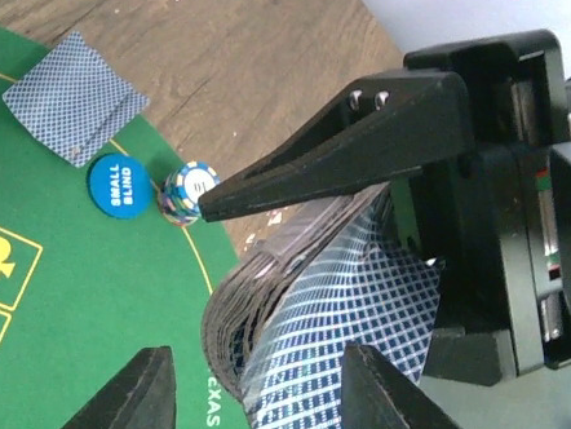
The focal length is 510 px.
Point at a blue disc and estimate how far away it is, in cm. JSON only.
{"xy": [119, 186], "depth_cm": 36.8}
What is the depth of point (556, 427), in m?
0.705
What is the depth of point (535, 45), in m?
0.131
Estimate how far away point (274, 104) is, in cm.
51.4
